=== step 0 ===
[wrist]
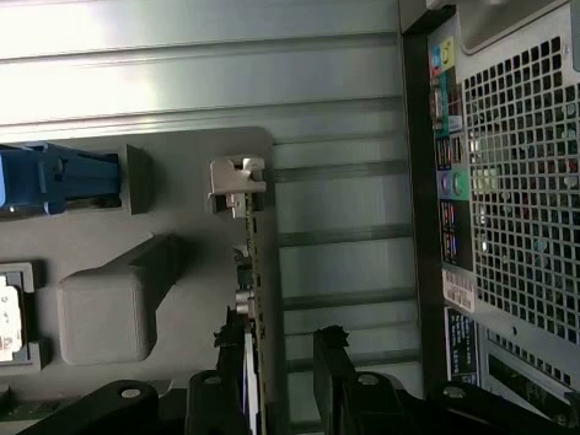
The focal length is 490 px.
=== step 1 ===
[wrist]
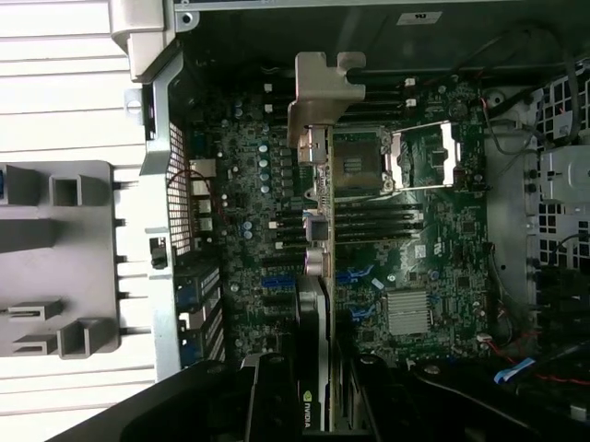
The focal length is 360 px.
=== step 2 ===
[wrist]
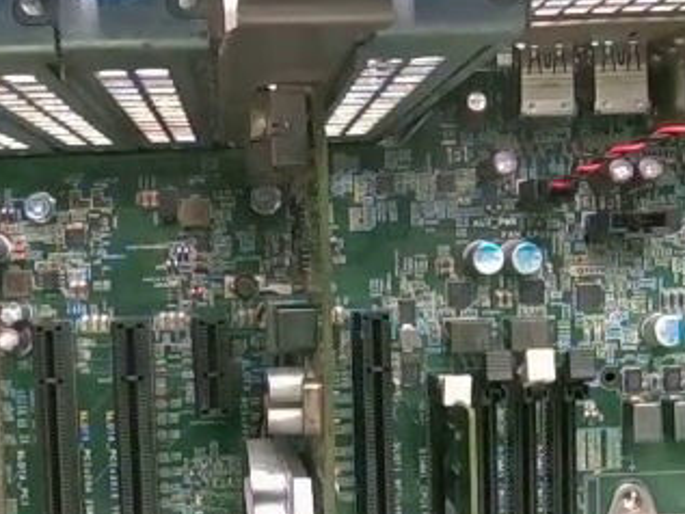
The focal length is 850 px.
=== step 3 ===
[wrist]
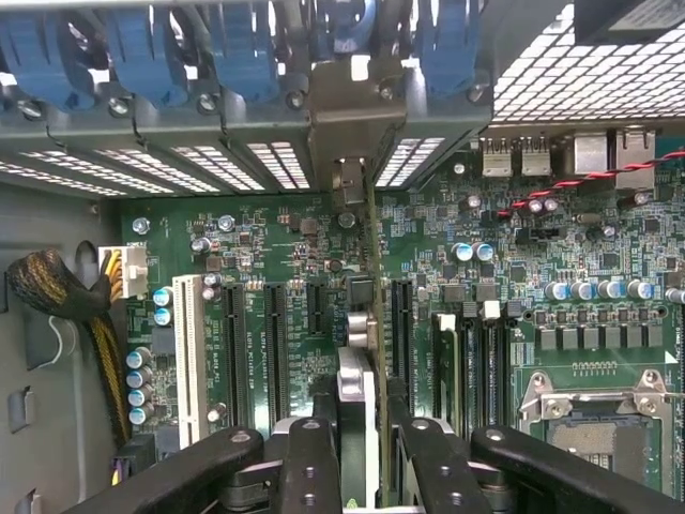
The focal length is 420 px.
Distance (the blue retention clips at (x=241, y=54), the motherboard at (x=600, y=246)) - 8 in
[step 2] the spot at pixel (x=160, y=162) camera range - 9 in
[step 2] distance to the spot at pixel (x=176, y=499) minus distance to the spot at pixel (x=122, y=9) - 4 in
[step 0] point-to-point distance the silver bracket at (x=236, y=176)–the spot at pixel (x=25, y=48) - 8 in
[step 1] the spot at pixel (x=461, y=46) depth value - 13 in
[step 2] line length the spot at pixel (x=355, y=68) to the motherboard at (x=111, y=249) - 4 in
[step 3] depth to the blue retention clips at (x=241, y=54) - 3 in
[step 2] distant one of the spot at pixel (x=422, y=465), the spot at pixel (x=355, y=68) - the spot at pixel (x=422, y=465)
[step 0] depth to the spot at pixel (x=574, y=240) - 7 in
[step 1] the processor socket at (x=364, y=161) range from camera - 15 in
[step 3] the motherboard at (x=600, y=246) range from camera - 8 in
